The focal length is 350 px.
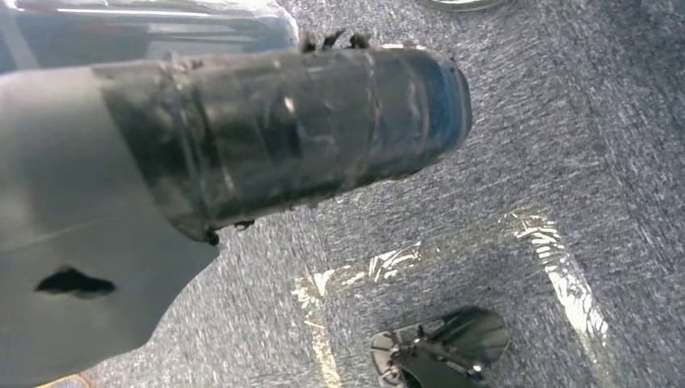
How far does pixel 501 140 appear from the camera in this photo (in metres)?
0.16

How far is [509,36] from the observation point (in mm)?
158

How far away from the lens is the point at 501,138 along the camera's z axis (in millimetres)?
159

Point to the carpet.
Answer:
[565,162]
